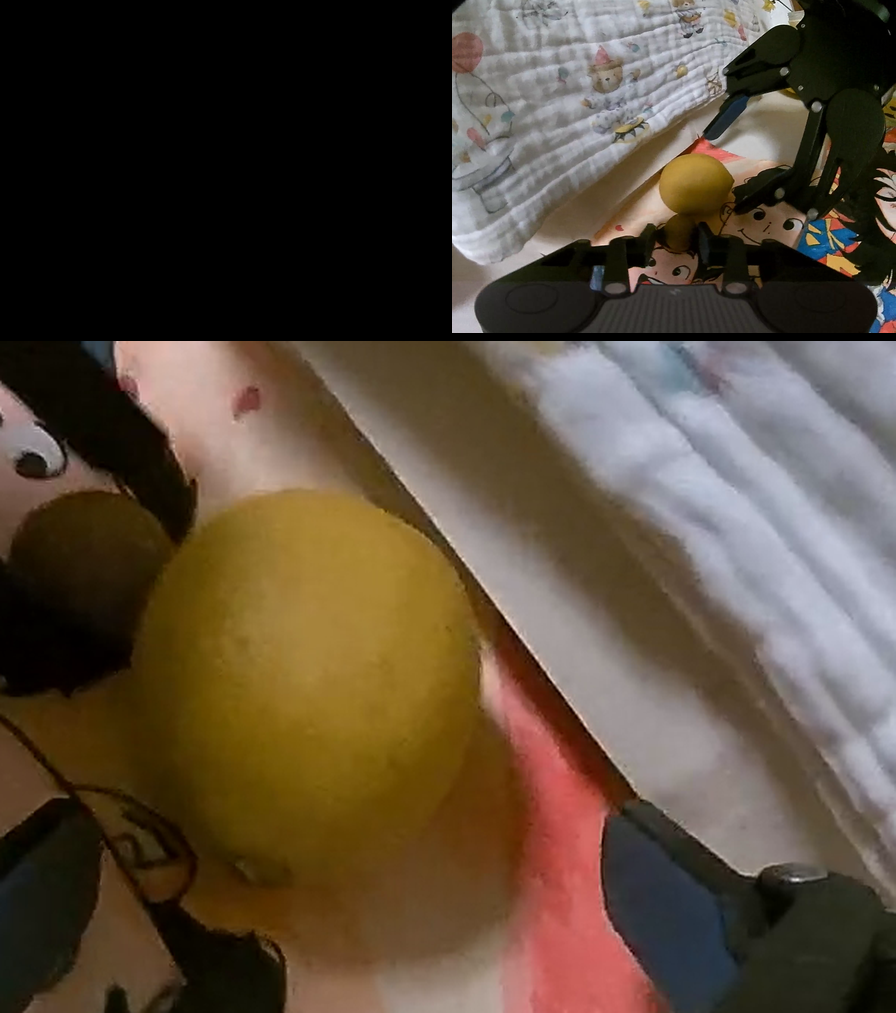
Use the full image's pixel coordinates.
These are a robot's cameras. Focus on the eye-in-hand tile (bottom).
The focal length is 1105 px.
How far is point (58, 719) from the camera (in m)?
0.181
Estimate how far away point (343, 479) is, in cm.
23.0
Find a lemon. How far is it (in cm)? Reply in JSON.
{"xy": [303, 677], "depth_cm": 15.1}
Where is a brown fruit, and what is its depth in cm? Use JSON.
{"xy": [85, 553], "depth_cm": 18.1}
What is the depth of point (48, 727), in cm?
17.9
